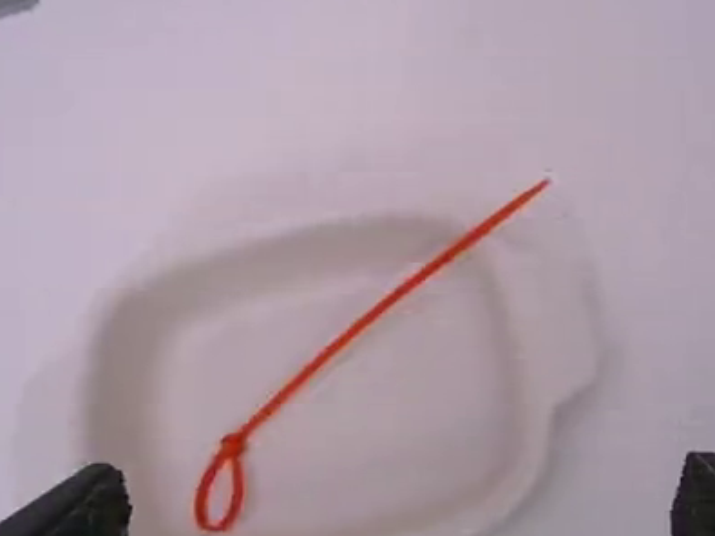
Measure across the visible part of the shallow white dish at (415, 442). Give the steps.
Physical span ≈ 24.2 cm
Opposite edges: (22, 428), (594, 327)
Apparent span = √((594 - 22)² + (428 - 327)²) = 581 px
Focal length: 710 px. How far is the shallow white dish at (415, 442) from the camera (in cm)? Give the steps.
Depth = focal length × physical span / apparent span = 710 × 24.2 / 581 = 29.6 cm
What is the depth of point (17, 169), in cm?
40.4
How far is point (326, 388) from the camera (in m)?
0.32
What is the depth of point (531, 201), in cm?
33.7
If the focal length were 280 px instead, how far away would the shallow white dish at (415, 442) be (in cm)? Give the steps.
Depth = focal length × physical span / apparent span = 280 × 24.2 / 581 = 11.7 cm
